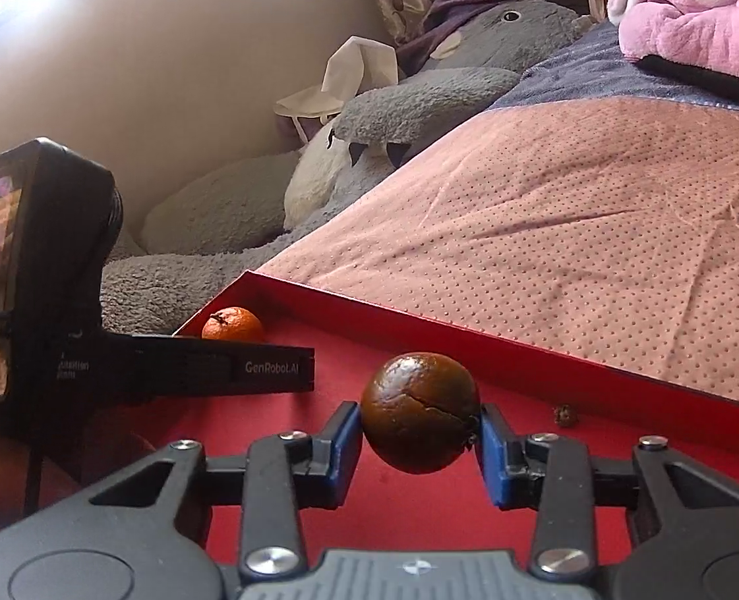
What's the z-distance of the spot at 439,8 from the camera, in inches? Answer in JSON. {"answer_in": 45.2}
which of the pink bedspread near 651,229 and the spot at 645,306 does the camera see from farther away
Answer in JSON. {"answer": "pink bedspread near 651,229"}
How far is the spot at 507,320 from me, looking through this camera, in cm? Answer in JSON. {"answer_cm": 26.9}
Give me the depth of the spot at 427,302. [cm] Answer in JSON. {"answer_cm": 29.6}
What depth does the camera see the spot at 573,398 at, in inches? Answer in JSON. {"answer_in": 8.2}
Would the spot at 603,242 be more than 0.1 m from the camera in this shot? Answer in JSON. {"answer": true}
